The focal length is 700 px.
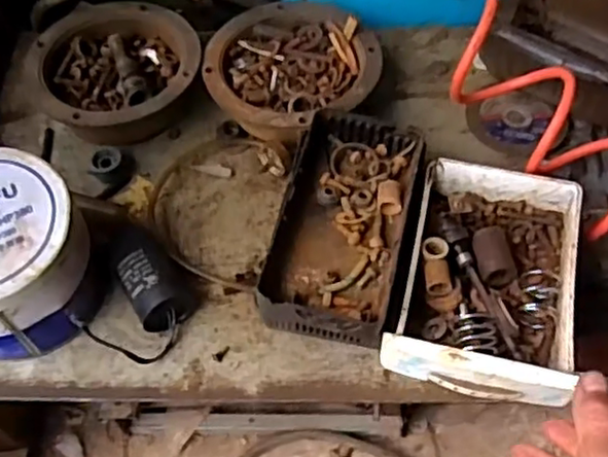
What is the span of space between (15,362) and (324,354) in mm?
228

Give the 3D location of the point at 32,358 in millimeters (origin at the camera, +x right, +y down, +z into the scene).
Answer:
(-200, 96, 506)

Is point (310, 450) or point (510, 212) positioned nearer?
point (510, 212)

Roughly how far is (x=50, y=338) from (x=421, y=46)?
433 mm

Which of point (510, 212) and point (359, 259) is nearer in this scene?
point (359, 259)

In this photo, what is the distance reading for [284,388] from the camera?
19.43 inches

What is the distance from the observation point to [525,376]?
1.473 feet

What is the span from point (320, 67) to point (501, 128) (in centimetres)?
16.9

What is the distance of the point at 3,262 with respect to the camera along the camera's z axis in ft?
1.46

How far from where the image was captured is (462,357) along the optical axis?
1.497 feet

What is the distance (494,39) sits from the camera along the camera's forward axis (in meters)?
0.63

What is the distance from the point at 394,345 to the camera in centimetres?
46.7

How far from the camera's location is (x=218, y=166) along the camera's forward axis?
1.986 ft

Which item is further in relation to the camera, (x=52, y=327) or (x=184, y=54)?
(x=184, y=54)

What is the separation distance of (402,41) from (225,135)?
20.6cm

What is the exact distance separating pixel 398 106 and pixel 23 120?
343mm

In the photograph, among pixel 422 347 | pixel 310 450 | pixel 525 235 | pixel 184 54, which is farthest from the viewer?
pixel 310 450

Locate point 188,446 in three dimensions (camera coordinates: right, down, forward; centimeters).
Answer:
(-11.4, 21.6, 68.3)

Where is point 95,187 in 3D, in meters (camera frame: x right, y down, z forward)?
(-0.179, -0.035, 0.595)

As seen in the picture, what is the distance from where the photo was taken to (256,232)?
566 mm

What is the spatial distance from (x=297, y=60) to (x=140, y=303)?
0.27 metres

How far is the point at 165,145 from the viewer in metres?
0.62

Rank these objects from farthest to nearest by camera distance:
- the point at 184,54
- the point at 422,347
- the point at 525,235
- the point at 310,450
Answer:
the point at 310,450 > the point at 184,54 > the point at 525,235 > the point at 422,347
